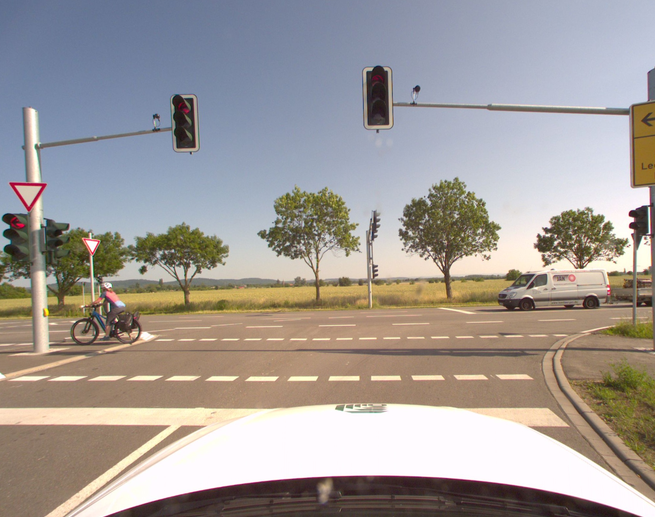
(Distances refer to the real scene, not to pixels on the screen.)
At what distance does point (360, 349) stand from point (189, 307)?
102ft

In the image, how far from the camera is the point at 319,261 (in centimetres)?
3386

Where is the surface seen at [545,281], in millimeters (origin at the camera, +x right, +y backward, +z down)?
(12424, -16763, 1242)

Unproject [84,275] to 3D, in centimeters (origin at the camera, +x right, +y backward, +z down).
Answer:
(-2771, -3913, 208)

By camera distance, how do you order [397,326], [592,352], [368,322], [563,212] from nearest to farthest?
[592,352], [397,326], [368,322], [563,212]

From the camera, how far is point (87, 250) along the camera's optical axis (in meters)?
10.3

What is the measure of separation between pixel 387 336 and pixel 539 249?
1257 inches

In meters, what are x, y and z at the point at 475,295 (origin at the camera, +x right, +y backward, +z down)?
(16.77, -33.81, 4.11)

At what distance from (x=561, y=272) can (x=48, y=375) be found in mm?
21085

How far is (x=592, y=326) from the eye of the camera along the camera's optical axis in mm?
9699

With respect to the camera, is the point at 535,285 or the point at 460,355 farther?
the point at 535,285

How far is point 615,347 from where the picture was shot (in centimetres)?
648

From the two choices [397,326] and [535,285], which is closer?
[397,326]

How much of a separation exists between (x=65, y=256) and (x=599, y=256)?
139ft

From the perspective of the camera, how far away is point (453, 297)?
3305 cm

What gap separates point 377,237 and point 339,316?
747 cm

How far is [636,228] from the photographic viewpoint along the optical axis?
27.5ft

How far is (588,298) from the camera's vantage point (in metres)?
16.2

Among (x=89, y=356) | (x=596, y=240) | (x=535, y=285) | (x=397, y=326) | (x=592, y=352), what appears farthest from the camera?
(x=596, y=240)

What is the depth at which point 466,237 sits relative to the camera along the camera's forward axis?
29987 mm

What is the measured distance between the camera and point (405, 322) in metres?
12.8

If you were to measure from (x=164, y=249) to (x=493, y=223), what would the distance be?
3514 cm

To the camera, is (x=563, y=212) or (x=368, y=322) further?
(x=563, y=212)
